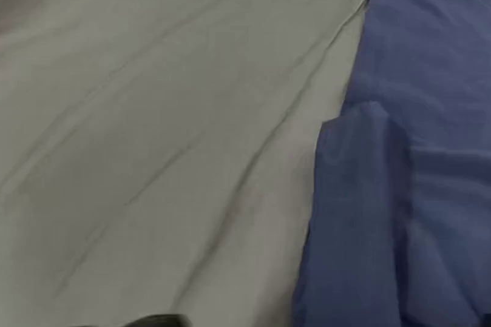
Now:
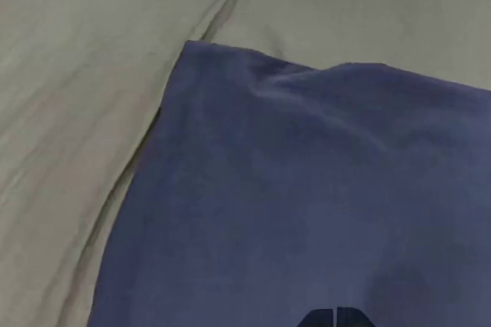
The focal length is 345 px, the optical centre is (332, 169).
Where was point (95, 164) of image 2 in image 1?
[322, 10]
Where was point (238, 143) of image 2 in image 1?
[416, 21]
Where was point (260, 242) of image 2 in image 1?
[437, 63]
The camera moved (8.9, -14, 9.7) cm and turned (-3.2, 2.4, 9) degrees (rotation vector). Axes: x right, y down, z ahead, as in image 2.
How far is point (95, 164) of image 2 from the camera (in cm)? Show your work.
Match in image 1: (322, 10)
Lens distortion: too large to triangulate
Depth: about 16.1 cm
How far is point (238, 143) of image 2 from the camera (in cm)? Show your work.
Match in image 1: (416, 21)
Lens distortion: too large to triangulate
Depth: about 17.6 cm
